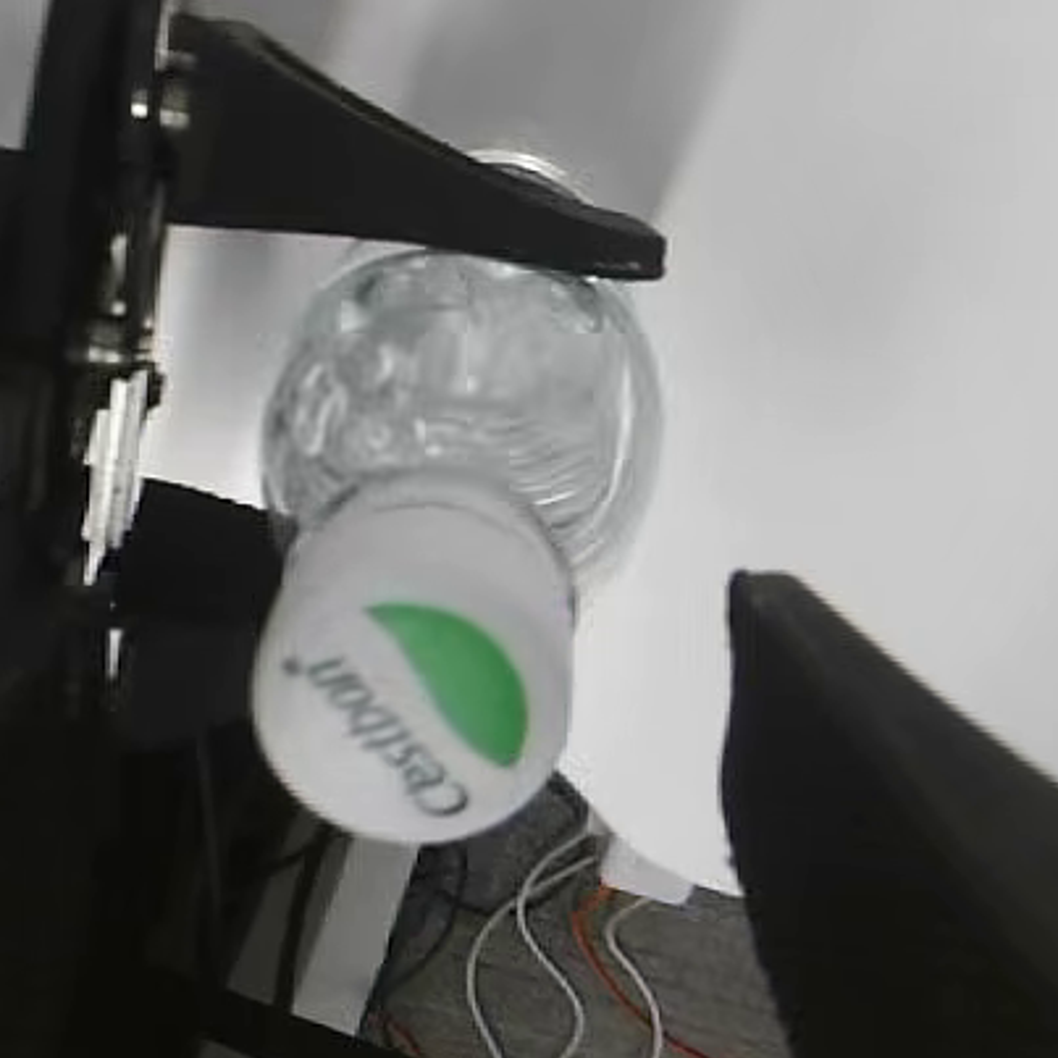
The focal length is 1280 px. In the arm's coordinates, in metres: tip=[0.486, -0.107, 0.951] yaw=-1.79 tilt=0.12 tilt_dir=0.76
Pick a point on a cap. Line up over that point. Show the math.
Cap: at (413, 676)
Spot straight below the gripper: (419, 681)
Gap right in the picture ~ -0.001 m
Gap up in the picture ~ 0.001 m
Picture right, in the arm's axes = (cos(yaw), sin(yaw)) = (cos(-1.79), sin(-1.79)) = (-0.217, -0.976)
Picture up, in the arm's axes = (-sin(yaw), cos(yaw)) = (0.976, -0.217)
Move = gap right * picture right + gap up * picture up = -0.001 * (-0.217, -0.976) + 0.001 * (0.976, -0.217) = (0.001, 0.001) m
Goal = tip + move = (0.486, -0.107) + (0.001, 0.001) = (0.487, -0.106) m
Distance to move = sqrt(0.001**2 + 0.001**2) = 0.001 m
Lined up before the move (within 0.02 m)? 0.001 < 0.02, so yes
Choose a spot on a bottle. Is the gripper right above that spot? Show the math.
Bottle: at (468, 395)
Spot straight below the gripper: (419, 681)
Gap right in the picture ~ 0.002 m
Gap up in the picture ~ 0.006 m
Picture right, in the arm's axes = (cos(yaw), sin(yaw)) = (cos(-1.79), sin(-1.79)) = (-0.217, -0.976)
Picture up, in the arm's axes = (-sin(yaw), cos(yaw)) = (0.976, -0.217)
Move = gap right * picture right + gap up * picture up = 0.002 * (-0.217, -0.976) + 0.006 * (0.976, -0.217) = (0.005, -0.003) m
Goal = tip + move = (0.486, -0.107) + (0.005, -0.003) = (0.491, -0.110) m
Distance to move = sqrt(0.005**2 + (-0.003)**2) = 0.006 m
Lined up (within 0.02 m)? 0.006 < 0.02, so yes
